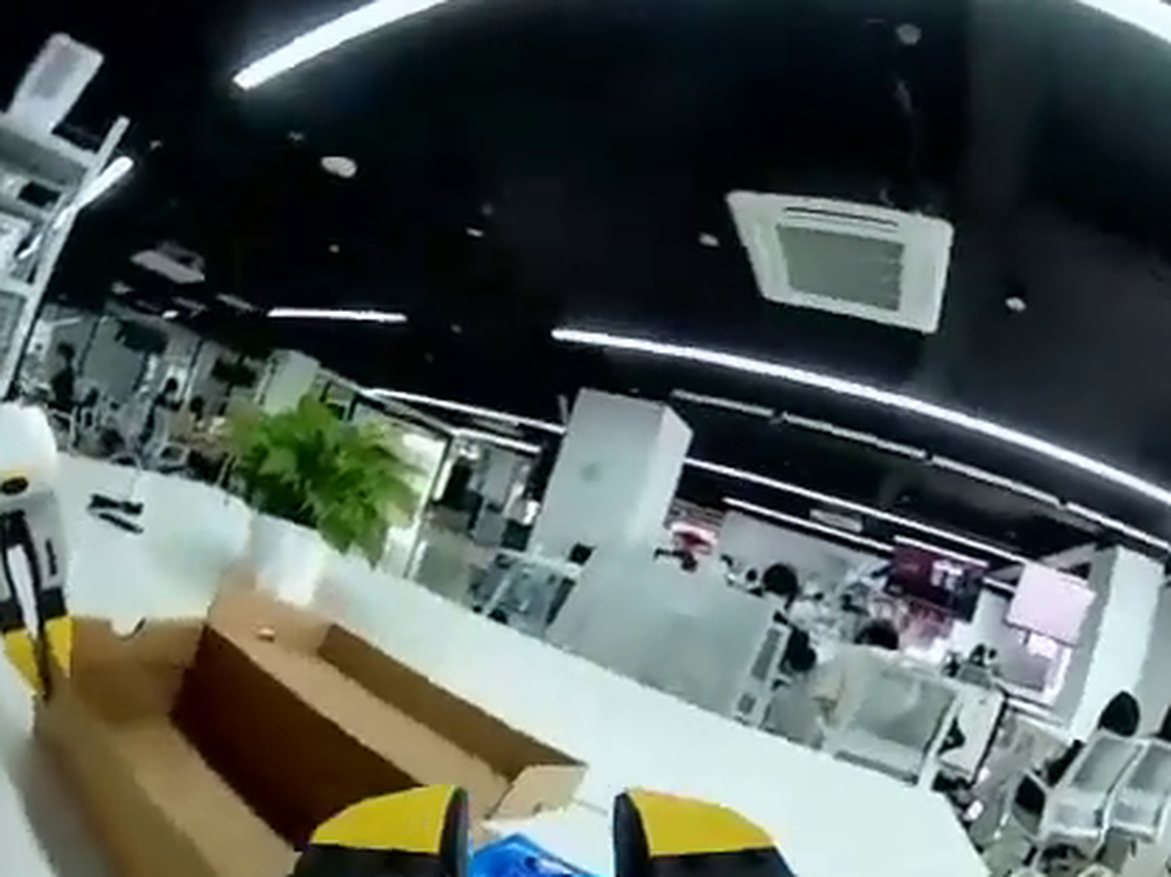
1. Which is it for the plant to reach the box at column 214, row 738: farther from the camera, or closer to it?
Closer
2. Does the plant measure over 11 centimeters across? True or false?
True
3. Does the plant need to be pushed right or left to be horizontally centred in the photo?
Right
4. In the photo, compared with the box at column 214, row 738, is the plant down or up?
Up
